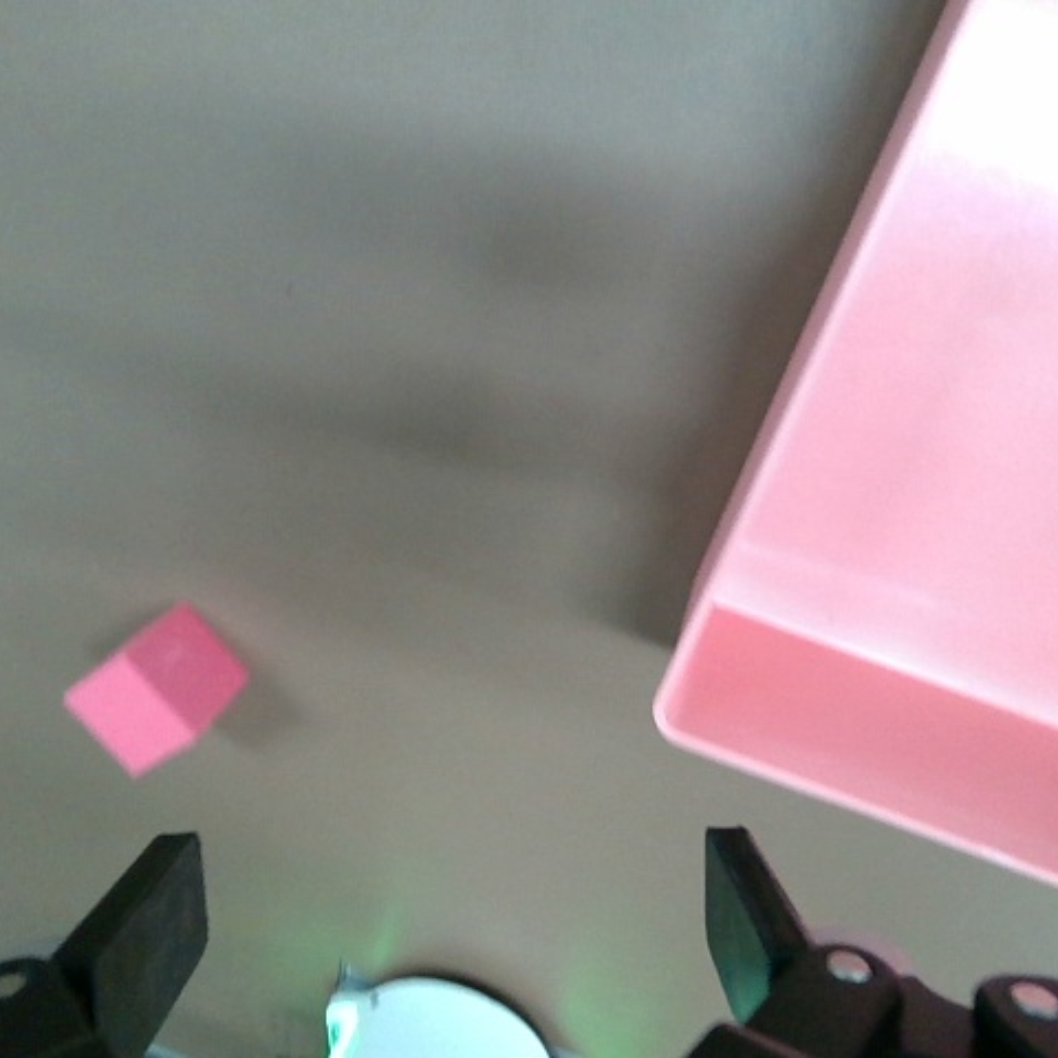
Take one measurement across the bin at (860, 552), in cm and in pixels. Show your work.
Actual size ≈ 27.8 cm
Edge pixels: (932, 47), (932, 836)
Size in the image = 836 - 47 = 789 px
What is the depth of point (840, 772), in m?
0.332
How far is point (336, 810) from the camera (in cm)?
54.1
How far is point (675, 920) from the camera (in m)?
0.510
